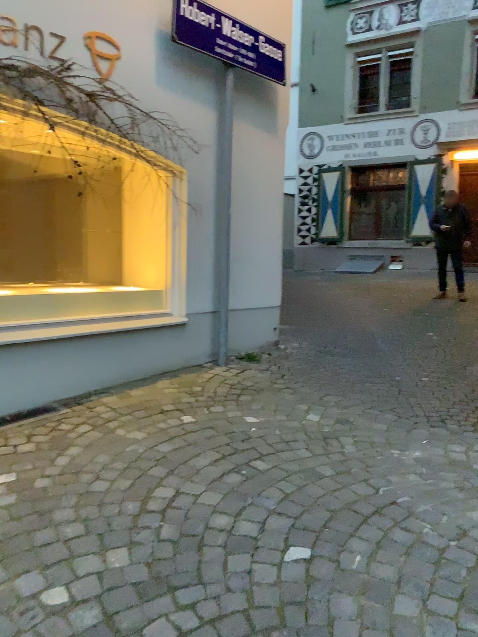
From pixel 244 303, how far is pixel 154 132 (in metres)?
1.72

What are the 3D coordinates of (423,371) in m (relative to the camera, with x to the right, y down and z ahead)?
(1.55, 0.49, 4.41)

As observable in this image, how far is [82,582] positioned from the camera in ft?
5.75

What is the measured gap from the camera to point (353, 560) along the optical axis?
1.89 meters

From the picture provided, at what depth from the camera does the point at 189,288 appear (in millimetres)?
4246

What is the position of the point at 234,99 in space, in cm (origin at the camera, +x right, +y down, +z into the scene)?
(-3, -176, 438)

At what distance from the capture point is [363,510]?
7.30 feet

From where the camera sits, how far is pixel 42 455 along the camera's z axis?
2.57 meters

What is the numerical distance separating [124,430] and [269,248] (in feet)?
8.47

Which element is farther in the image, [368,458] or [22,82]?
[22,82]

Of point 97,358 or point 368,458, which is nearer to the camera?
point 368,458

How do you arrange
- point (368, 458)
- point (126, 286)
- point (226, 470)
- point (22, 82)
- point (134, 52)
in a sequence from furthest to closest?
point (126, 286), point (134, 52), point (22, 82), point (368, 458), point (226, 470)

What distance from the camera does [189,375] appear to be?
397 cm

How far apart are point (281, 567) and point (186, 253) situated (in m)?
2.77

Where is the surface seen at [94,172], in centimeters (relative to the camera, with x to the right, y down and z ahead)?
(-93, -90, 342)

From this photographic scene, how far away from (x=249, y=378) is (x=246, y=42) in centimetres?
261

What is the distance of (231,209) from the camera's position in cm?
447

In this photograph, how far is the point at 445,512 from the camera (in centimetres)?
222

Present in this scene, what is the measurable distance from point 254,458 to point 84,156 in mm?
2096

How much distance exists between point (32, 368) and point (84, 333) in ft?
1.36

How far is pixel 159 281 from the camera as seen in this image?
437 cm

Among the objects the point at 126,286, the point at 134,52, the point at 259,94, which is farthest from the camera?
the point at 259,94
